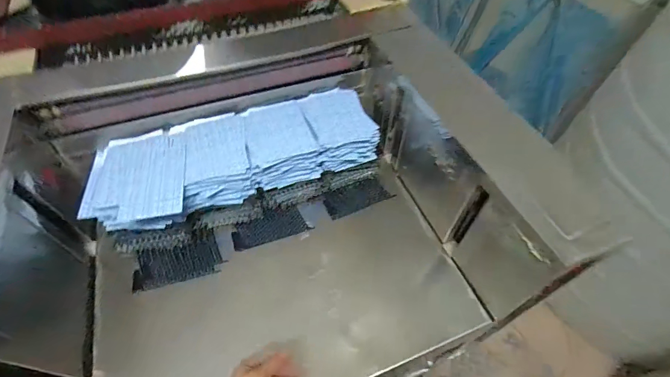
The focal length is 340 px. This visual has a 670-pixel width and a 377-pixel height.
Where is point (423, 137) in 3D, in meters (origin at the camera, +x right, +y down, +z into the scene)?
(0.182, -0.104, 0.699)

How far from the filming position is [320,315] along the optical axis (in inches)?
26.92

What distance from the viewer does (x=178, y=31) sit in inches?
34.13

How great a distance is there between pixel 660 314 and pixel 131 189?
1.511m

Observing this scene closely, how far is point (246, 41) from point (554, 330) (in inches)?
57.02

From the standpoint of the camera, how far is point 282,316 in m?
0.679

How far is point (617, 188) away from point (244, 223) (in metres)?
1.193

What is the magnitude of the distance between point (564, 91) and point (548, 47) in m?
0.220

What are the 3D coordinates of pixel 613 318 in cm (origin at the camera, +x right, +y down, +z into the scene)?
(98.5, 46.1, 120.7)

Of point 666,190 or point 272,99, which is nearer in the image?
point 272,99

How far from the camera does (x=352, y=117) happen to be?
768mm

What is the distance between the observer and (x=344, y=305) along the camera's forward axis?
2.296 feet

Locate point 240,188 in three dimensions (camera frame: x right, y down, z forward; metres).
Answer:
(-0.199, -0.001, 0.716)

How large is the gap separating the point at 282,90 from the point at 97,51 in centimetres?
43.8

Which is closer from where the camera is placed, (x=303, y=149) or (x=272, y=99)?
(x=303, y=149)

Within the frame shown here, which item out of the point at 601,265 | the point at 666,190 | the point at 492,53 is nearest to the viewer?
the point at 666,190

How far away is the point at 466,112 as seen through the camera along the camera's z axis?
69.6 centimetres

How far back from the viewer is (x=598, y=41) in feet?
4.537

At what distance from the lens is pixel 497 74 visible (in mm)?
1796

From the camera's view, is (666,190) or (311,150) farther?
(666,190)

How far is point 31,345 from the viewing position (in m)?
0.607

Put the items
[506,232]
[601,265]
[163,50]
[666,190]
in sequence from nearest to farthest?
[506,232] → [163,50] → [666,190] → [601,265]

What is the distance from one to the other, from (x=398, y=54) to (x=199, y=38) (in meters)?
0.505
